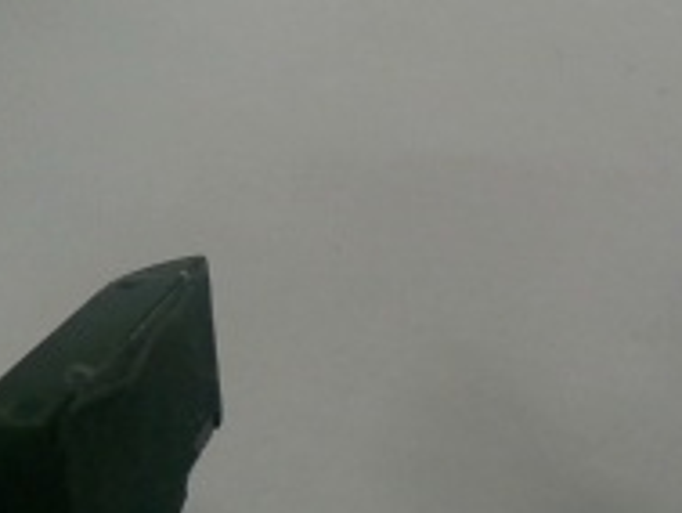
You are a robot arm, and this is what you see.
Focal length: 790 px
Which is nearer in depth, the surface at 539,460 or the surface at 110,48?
The surface at 539,460.
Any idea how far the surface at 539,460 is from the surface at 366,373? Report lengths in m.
0.036 meters.
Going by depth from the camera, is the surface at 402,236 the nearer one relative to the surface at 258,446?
No.
